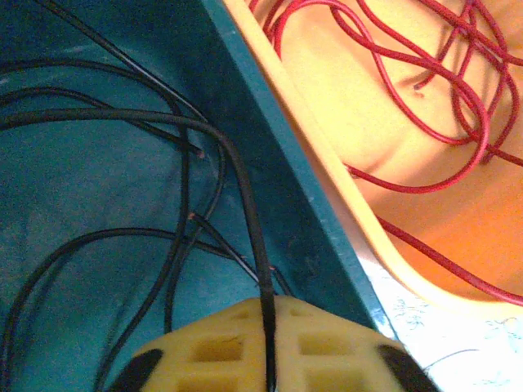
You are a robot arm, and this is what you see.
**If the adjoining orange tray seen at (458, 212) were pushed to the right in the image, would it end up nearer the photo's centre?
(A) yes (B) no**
B

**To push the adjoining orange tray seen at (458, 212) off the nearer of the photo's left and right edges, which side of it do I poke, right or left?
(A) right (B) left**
B

